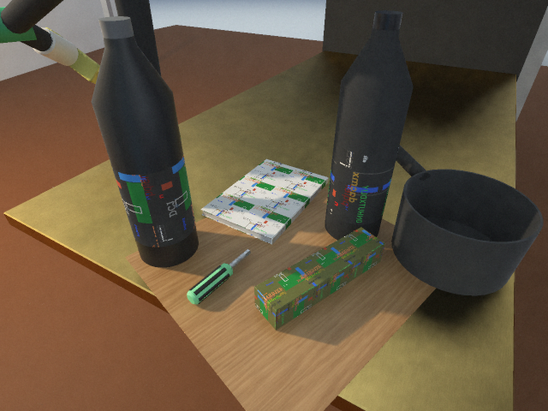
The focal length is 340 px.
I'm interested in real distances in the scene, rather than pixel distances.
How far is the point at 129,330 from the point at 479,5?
1.652m

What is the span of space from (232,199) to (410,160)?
30.3cm

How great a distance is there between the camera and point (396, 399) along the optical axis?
13.74 inches

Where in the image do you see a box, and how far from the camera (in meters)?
[317,276], 0.430 meters

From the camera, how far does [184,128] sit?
0.890m

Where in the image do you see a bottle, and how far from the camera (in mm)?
[144, 147], 385 mm

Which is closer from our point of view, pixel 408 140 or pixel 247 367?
pixel 247 367

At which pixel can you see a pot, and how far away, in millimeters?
[465, 216], 561 millimeters

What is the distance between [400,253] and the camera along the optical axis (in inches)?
19.56

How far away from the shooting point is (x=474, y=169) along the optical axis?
722 mm

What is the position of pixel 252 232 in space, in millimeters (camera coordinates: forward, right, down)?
(547, -35, 43)

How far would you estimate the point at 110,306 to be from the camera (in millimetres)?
1180

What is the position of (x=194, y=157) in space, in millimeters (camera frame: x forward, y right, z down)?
(760, -175, -105)

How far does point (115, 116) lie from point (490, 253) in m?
0.449

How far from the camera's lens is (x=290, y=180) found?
0.662 metres

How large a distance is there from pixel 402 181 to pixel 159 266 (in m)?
0.479

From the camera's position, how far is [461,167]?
28.65 inches

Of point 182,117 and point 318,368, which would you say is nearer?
point 318,368

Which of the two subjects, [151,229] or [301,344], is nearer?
[301,344]

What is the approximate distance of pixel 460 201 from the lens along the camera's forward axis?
554 mm

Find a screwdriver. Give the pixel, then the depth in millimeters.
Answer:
[213, 280], 450 millimeters
